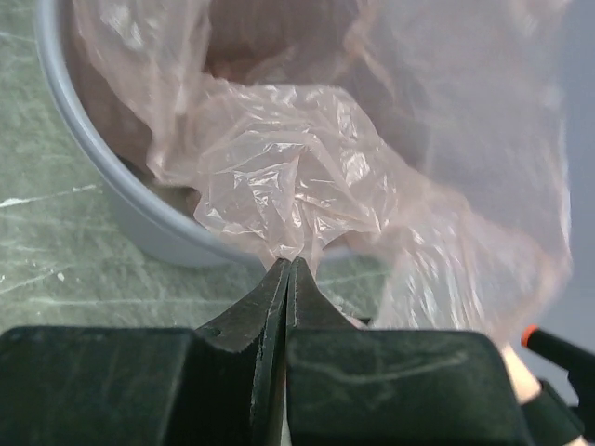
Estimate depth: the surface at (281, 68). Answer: Depth: 319 millimeters.
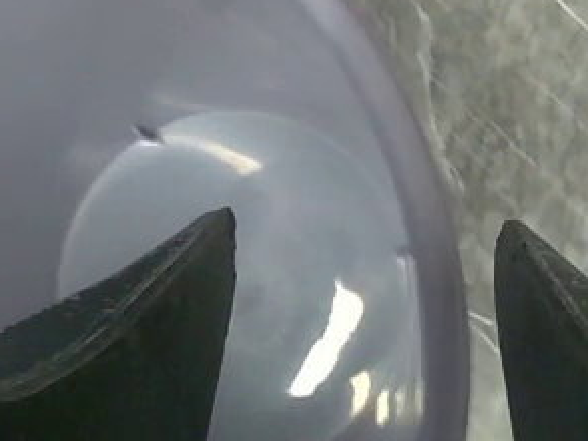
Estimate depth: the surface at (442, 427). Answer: Depth: 171 millimeters.
